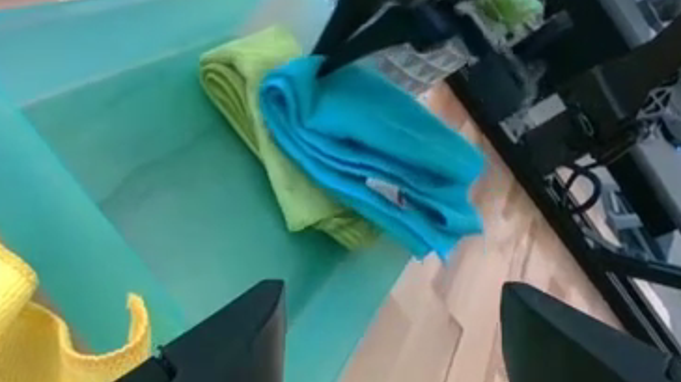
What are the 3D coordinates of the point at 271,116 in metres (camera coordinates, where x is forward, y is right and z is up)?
(0.348, -0.040, 0.043)

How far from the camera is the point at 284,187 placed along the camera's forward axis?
35.3 cm

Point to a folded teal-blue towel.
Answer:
(379, 157)

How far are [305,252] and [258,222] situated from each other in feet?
0.12

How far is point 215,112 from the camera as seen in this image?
365 millimetres

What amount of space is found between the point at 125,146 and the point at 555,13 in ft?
2.59

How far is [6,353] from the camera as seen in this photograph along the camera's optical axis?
198mm

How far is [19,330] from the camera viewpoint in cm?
20.2

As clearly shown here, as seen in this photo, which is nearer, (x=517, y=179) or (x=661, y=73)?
(x=661, y=73)

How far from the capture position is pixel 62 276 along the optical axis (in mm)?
214

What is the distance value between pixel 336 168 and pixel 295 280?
69 mm

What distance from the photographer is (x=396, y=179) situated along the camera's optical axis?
351mm

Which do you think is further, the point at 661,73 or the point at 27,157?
the point at 661,73

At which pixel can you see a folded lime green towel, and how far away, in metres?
(245,95), 0.351 metres

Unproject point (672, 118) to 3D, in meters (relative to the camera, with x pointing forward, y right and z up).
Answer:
(1.217, 0.671, 0.147)

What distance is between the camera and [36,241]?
212 millimetres

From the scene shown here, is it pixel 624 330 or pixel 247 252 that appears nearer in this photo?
pixel 247 252

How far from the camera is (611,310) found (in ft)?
2.31

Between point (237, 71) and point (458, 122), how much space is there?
337 mm
